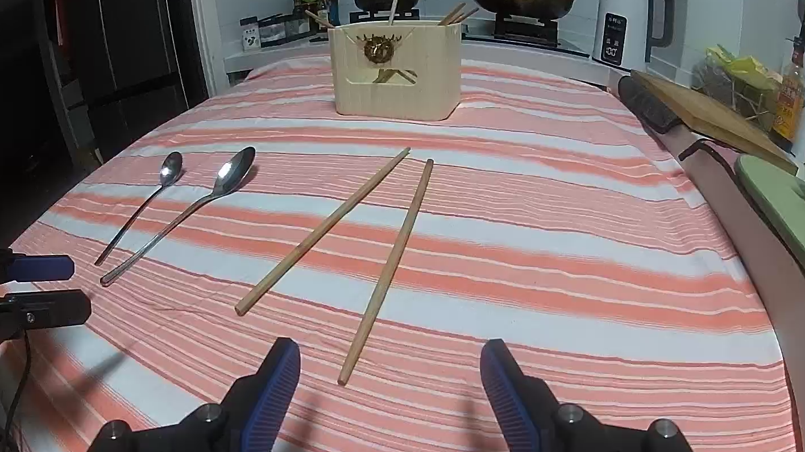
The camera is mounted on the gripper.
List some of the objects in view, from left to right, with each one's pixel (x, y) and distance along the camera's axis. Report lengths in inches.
metal spoon: [170, 171], 13.5 in
metal spoon: [230, 176], 12.4 in
wooden chopstick: [250, 299], 7.9 in
wooden chopstick: [378, 296], 8.0 in
wooden utensil box: [405, 70], 15.2 in

